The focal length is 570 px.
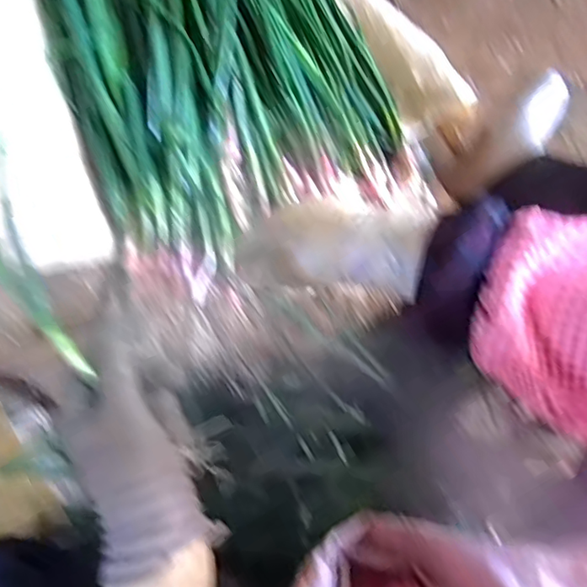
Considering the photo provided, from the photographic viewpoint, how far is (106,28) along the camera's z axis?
1.664ft

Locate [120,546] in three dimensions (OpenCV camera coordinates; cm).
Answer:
(-9.3, 13.6, 31.1)

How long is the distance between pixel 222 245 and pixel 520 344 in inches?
11.07

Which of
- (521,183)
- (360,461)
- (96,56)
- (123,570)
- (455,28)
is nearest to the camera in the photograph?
(123,570)

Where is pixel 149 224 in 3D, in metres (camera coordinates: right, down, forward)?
(-0.129, -0.062, 0.495)

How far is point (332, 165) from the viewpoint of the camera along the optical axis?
54.5 cm

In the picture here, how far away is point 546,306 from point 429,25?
83.7 centimetres

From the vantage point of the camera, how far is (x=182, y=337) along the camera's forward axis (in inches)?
19.88

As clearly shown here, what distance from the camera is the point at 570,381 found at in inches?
13.17

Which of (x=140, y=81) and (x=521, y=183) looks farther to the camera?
(x=521, y=183)

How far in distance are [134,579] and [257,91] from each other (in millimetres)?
422

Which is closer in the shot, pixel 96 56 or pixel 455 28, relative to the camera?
pixel 96 56

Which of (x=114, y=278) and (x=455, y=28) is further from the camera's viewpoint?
(x=455, y=28)

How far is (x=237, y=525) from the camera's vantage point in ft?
1.772

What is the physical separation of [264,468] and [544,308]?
33.7 cm

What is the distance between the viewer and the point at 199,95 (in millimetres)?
517

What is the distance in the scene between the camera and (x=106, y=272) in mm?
494

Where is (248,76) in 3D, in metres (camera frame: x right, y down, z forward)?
(-0.044, -0.209, 0.529)

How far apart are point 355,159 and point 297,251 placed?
0.234 meters

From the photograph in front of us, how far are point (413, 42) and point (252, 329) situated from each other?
46.3cm

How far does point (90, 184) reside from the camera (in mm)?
494

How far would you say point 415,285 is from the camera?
35.5 centimetres

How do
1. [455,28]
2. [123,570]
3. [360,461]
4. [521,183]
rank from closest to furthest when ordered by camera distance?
1. [123,570]
2. [360,461]
3. [521,183]
4. [455,28]
